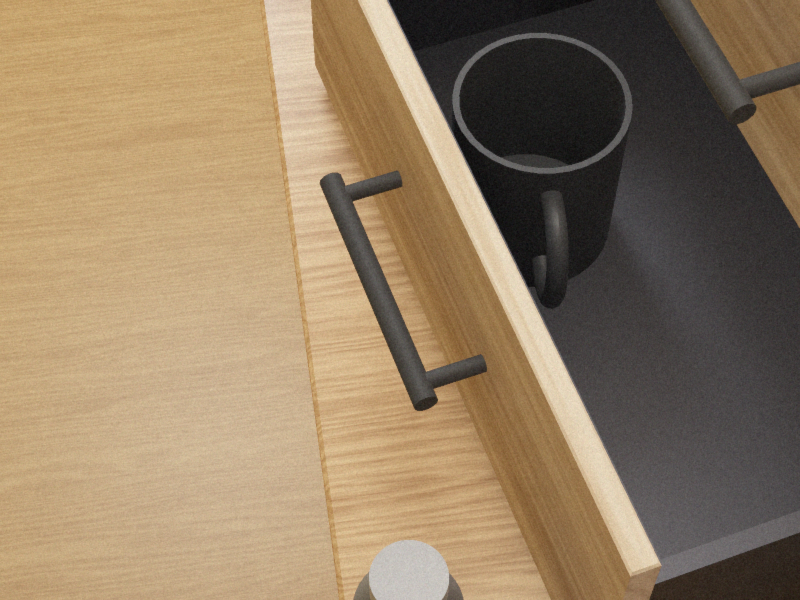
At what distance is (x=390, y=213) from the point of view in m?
0.772

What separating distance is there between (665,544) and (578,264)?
0.145m

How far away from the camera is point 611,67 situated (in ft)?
2.378

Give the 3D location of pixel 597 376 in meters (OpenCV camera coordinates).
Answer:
(0.093, 0.036, 0.745)

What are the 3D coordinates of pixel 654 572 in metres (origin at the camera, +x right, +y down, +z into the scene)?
(0.090, 0.097, 0.562)

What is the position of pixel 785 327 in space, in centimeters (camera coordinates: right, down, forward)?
(18.5, 1.3, 76.0)

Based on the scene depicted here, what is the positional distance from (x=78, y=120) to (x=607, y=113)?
1.276 metres

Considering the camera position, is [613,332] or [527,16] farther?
[527,16]

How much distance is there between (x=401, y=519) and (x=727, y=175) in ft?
0.816

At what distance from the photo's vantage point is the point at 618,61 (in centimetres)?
84.7

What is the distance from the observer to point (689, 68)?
845 mm

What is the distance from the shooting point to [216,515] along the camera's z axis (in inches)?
64.77

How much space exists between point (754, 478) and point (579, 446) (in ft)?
0.547

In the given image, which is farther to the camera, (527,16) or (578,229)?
(527,16)

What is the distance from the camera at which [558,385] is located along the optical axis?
596 mm

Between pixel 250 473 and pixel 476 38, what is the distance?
2.950 feet

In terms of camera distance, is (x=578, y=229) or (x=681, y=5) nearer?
(x=681, y=5)

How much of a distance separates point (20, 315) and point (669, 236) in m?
1.134

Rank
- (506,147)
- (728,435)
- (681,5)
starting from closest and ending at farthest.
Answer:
(681,5), (728,435), (506,147)

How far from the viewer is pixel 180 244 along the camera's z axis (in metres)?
1.825

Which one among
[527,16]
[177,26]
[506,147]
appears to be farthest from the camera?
[177,26]

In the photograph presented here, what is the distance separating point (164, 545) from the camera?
1627 mm

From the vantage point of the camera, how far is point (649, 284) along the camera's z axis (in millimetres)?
772
